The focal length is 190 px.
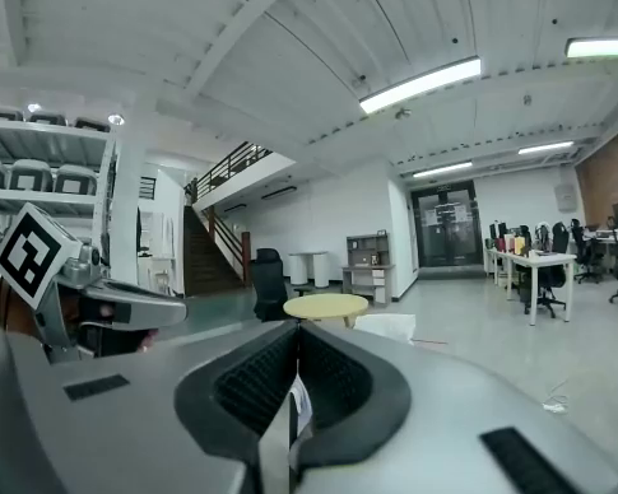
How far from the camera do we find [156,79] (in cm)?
118.0

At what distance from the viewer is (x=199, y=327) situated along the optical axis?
6.147ft

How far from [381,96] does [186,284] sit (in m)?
4.01

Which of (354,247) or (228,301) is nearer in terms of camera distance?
(228,301)

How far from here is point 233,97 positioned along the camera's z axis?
68.35 inches

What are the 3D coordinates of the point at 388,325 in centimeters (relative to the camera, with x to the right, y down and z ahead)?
(33.1, 33.2, 75.9)

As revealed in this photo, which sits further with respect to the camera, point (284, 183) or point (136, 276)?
point (284, 183)

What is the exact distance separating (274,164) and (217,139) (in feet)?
19.63

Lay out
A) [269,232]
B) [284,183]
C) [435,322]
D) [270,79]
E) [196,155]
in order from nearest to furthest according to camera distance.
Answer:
1. [270,79]
2. [435,322]
3. [284,183]
4. [269,232]
5. [196,155]

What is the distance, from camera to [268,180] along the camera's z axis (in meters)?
3.93

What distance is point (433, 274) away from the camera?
4949 mm

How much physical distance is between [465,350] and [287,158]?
12.256ft

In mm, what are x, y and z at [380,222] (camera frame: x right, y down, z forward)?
(1364, -460, 3533)

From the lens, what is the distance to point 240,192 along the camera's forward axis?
4.75 m

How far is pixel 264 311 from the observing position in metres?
1.86

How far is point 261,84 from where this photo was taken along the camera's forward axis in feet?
5.29

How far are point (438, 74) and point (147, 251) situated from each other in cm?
726.9

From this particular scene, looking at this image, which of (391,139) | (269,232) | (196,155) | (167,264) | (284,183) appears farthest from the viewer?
(196,155)

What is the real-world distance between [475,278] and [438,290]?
1576mm

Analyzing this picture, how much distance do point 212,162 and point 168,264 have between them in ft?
19.60

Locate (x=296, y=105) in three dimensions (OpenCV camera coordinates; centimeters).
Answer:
(-14.7, -175.1, 200.6)

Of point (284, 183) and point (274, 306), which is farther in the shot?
point (284, 183)

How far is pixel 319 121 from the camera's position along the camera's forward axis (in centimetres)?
237.9
